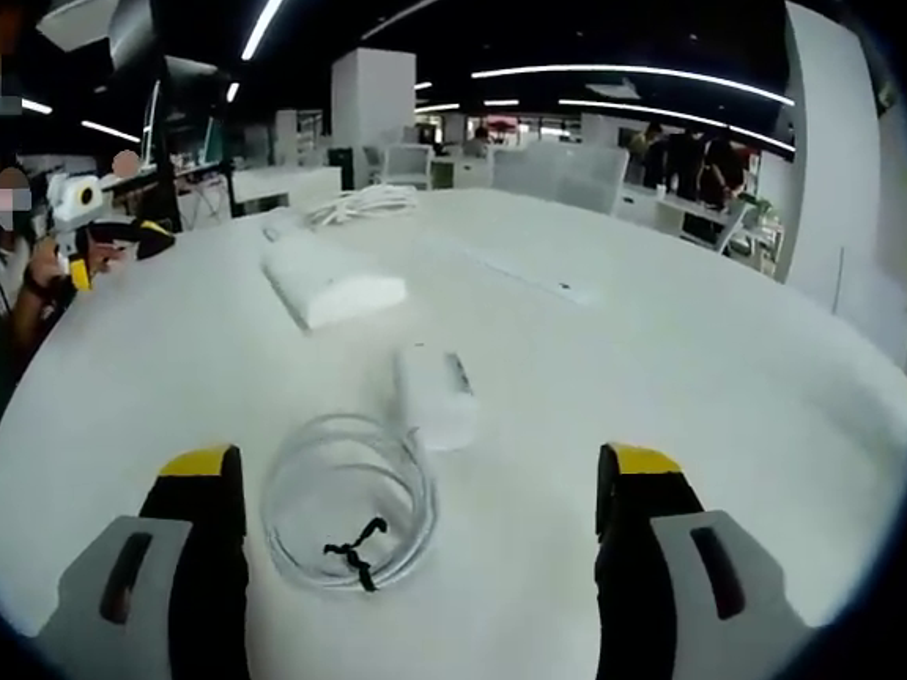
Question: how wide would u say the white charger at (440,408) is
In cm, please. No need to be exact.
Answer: Around 3 centimeters.

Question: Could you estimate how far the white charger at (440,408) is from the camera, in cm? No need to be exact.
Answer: Around 14 centimeters.

